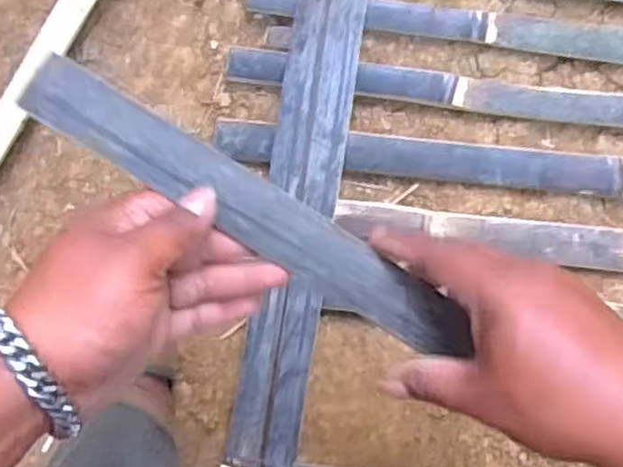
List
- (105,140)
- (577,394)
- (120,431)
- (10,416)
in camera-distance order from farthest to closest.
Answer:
1. (120,431)
2. (105,140)
3. (577,394)
4. (10,416)

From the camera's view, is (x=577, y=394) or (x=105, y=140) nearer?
(x=577, y=394)

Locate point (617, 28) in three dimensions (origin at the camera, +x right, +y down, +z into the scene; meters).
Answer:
(0.236, -0.159, 0.563)

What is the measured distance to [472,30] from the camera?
0.562 m

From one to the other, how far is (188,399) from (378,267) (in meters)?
0.257

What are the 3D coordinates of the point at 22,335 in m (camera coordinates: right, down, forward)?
(-0.119, 0.042, 0.296)

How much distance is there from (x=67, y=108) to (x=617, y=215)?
425 millimetres

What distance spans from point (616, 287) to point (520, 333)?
10.84 inches

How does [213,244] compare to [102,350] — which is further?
[213,244]

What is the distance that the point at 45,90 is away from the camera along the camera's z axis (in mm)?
345

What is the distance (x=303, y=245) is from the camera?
0.380 metres

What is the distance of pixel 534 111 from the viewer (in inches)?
22.12

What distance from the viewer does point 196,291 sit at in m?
0.378

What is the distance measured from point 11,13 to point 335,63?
0.261 meters

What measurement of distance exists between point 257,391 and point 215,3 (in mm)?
307

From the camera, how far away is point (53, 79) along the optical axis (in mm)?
344

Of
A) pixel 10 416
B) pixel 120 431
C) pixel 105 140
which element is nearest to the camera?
pixel 10 416

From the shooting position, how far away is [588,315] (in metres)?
0.331

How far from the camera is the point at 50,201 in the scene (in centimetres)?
57.3

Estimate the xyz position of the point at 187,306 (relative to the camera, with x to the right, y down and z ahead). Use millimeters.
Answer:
(-66, 38, 380)

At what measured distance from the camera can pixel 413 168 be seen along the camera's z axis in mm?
562

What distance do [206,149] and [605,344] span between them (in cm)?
21.1

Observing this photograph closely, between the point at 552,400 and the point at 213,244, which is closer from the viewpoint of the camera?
the point at 552,400
